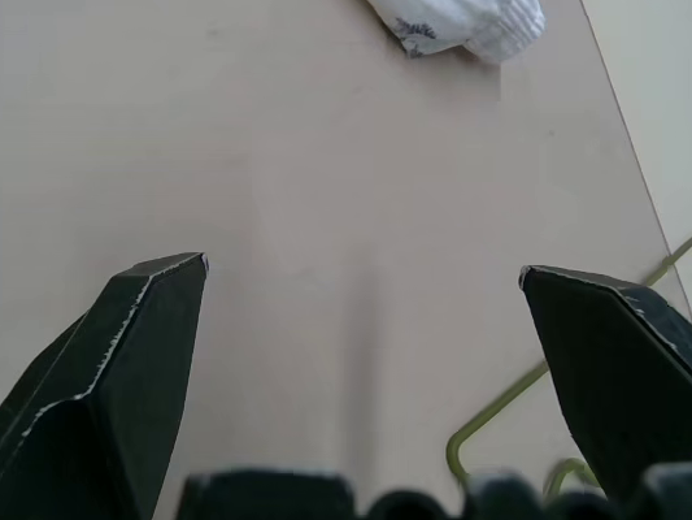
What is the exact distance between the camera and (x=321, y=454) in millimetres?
154

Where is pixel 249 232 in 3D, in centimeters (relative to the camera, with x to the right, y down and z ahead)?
(-2.9, -0.8, 15.4)

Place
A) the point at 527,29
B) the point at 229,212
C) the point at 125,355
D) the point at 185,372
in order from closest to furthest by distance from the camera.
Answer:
1. the point at 125,355
2. the point at 185,372
3. the point at 229,212
4. the point at 527,29

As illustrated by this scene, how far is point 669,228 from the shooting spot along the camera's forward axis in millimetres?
311

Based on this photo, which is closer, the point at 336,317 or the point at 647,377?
the point at 647,377

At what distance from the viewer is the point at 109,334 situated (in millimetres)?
63

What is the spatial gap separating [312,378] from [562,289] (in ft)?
0.29

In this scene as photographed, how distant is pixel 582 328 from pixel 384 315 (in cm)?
9.8

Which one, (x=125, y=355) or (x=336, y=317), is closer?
(x=125, y=355)

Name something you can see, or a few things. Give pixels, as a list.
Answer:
- hanger wire (495,408)

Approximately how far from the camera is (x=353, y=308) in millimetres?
170

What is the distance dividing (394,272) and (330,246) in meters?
0.03

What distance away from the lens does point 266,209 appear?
158mm

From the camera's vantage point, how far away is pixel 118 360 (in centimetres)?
6.1

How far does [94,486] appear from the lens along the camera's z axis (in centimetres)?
6.2

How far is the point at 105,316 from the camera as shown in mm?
66

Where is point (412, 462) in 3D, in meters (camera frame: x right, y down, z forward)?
(0.022, 0.067, 0.172)

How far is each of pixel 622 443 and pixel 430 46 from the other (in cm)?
17.4
